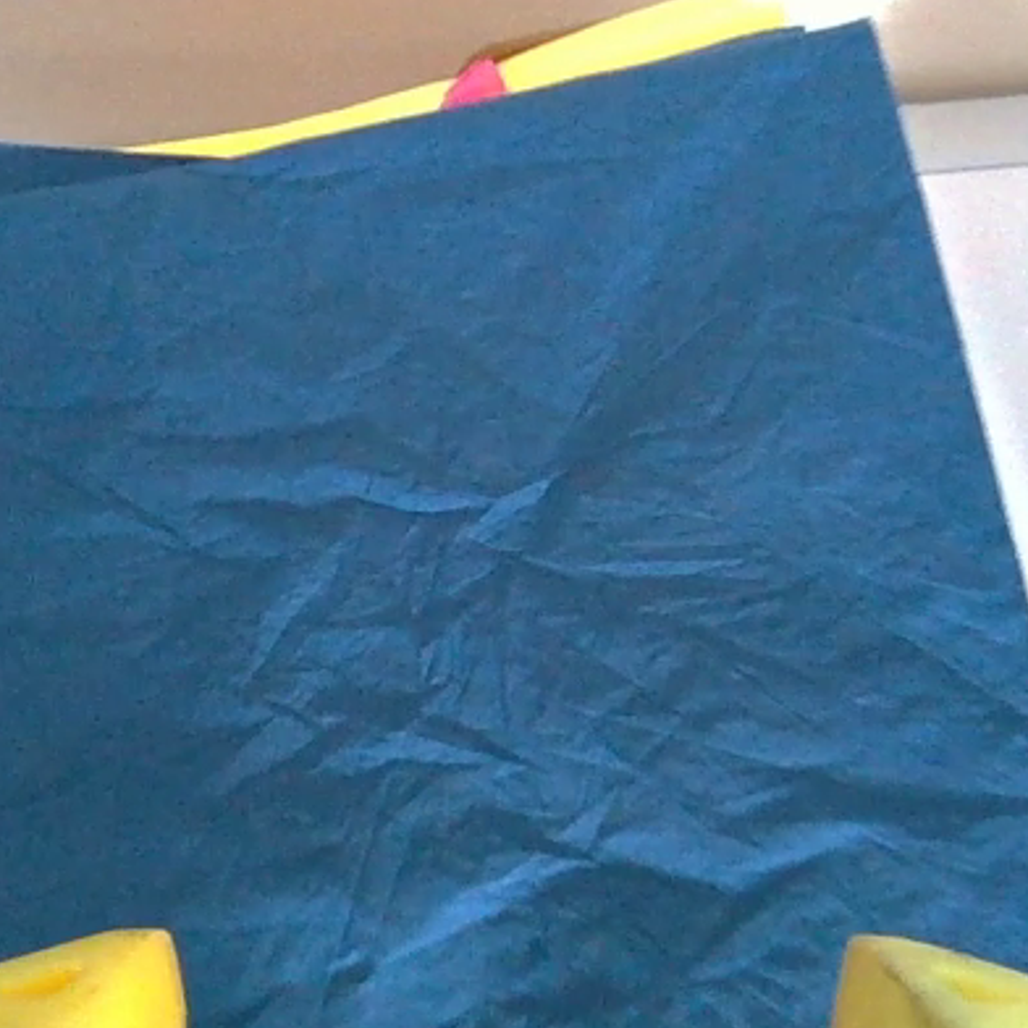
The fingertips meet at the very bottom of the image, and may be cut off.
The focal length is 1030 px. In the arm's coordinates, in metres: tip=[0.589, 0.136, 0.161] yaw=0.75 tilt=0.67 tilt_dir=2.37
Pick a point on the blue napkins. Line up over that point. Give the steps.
Blue napkins: at (426, 646)
Going straight down, the gripper lands at: (527, 915)
Error right in the picture ≈ -0.018 m
Error up in the picture ≈ 0.044 m
Picture right, in the arm's axes = (cos(yaw), sin(yaw)) = (cos(0.75), sin(0.75)) = (0.732, 0.682)
Picture up, in the arm's axes = (-sin(yaw), cos(yaw)) = (-0.682, 0.732)
Move = error right · picture right + error up · picture up = -0.018 · (0.732, 0.682) + 0.044 · (-0.682, 0.732) = (-0.043, 0.020) m
New position = tip + move = (0.589, 0.136) + (-0.043, 0.020) = (0.546, 0.156) m
Distance to move = √((-0.043)² + 0.020²) = 0.047 m
Lined up already (within 0.02 m)? 0.047 ≥ 0.02, so no
